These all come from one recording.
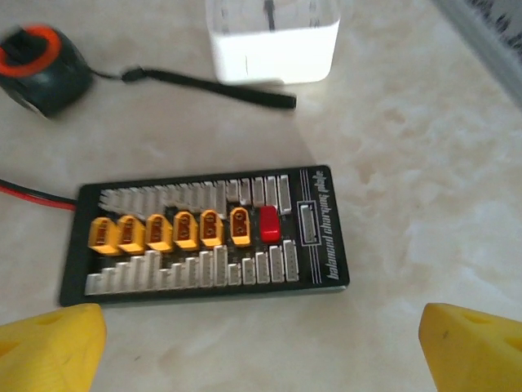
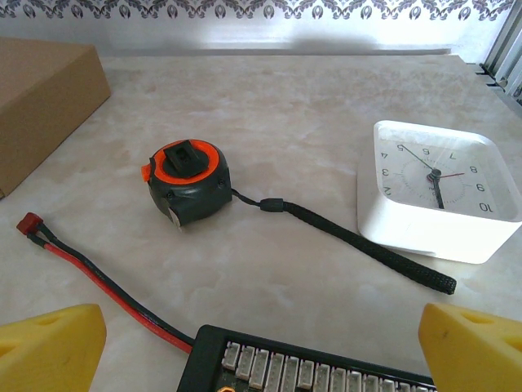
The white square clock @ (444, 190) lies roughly 0.16 m from the fingertips.
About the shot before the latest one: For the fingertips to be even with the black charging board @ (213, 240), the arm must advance 0.06 m.
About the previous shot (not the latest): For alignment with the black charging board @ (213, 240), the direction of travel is left.
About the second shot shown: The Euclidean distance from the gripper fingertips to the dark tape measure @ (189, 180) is 0.13 m.
